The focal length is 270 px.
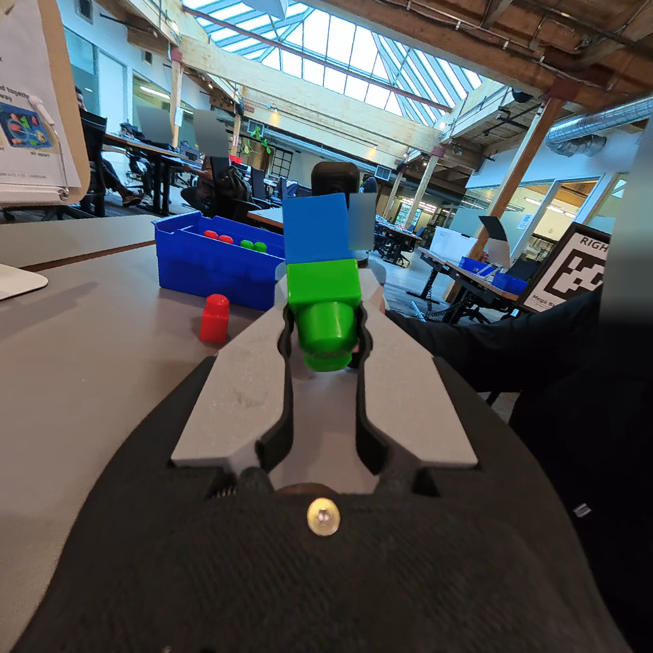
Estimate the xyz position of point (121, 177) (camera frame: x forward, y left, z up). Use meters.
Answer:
(4.279, 3.195, 2.324)

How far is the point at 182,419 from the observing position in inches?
2.83

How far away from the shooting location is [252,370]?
0.287ft

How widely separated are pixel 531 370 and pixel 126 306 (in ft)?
1.927

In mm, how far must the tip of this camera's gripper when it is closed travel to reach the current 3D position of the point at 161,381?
214

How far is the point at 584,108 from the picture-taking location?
135.54 inches

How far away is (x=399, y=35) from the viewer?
3285 mm

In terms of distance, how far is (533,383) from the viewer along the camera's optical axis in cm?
41.8

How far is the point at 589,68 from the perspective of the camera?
3194 mm

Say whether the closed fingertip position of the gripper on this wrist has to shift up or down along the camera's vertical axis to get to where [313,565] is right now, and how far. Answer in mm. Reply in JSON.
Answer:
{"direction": "down", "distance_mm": 53}

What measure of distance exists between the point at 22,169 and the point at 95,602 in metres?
0.416

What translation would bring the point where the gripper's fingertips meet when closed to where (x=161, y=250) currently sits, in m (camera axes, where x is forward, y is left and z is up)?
(0.259, 0.247, 0.100)

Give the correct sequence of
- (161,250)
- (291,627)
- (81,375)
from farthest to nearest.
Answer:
(161,250) > (81,375) > (291,627)

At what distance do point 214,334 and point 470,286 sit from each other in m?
2.606

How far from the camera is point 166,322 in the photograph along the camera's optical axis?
36.4 cm

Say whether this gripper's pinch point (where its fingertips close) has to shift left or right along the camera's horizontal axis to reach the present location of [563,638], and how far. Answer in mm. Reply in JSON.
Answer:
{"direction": "right", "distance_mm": 33}

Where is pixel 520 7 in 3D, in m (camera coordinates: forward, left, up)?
(2.957, -2.091, 3.445)

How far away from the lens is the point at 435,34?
3.210 m

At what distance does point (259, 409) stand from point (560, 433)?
0.439 meters

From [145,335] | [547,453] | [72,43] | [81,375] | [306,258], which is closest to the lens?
[306,258]

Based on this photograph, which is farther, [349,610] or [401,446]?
[401,446]

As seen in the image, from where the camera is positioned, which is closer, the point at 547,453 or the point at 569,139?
the point at 547,453

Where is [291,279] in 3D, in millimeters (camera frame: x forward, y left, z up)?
(120, 15, 20)

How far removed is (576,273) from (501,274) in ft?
4.546

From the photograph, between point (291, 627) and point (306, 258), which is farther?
point (306, 258)

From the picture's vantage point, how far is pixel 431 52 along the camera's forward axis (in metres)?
3.382

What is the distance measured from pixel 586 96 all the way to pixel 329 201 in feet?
17.119
